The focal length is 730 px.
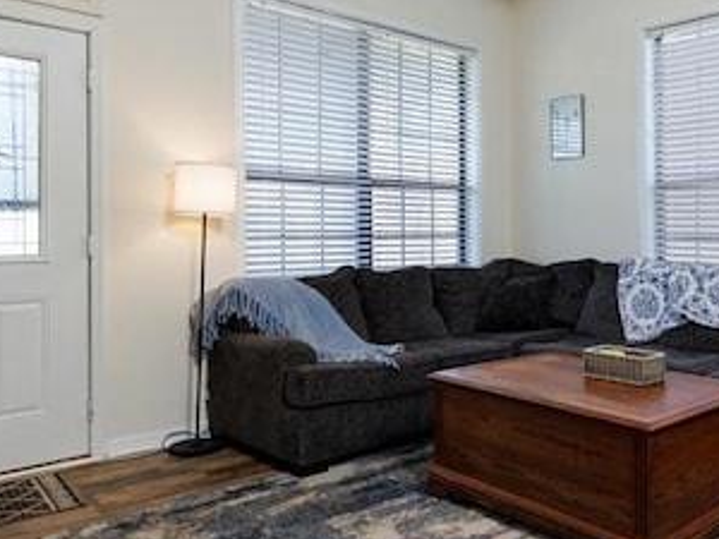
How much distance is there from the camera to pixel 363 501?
301cm

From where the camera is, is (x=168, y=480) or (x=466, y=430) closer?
(x=466, y=430)

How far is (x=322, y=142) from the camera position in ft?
15.0

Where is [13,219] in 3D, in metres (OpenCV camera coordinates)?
(-1.49, -0.23, 3.65)

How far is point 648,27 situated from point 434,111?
1.57 m

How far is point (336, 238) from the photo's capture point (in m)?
4.67

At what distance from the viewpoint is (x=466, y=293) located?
15.2 ft

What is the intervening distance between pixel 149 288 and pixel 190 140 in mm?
789

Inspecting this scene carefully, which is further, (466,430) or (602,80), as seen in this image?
(602,80)

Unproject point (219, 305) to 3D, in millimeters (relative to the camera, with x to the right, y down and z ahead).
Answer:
(-660, 174, 3891)

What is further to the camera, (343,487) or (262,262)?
(262,262)

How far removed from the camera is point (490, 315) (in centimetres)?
459

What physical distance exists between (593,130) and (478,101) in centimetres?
92

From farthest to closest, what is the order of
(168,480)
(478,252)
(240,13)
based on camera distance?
(478,252) > (240,13) > (168,480)

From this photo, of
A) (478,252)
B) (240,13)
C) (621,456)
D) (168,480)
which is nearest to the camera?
(621,456)

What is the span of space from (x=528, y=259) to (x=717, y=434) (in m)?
2.98

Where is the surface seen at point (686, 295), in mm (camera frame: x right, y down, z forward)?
(1788, 151, 3709)

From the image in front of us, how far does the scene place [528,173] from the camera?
5.26 metres

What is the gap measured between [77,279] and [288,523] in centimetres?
166

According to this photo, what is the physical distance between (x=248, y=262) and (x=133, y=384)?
854mm

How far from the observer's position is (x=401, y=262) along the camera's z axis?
197 inches

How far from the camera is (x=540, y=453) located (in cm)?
253

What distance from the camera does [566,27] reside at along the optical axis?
490 centimetres
